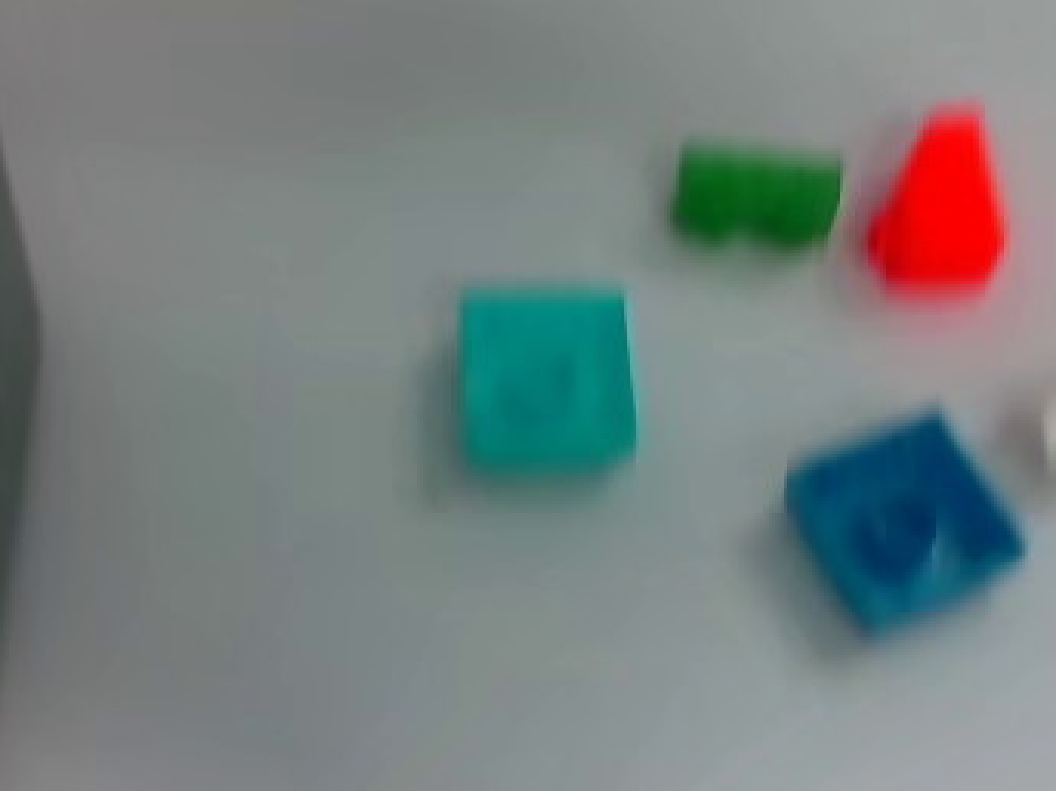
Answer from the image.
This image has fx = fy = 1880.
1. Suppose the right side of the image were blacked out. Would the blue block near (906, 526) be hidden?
yes
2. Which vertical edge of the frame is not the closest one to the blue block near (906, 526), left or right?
left
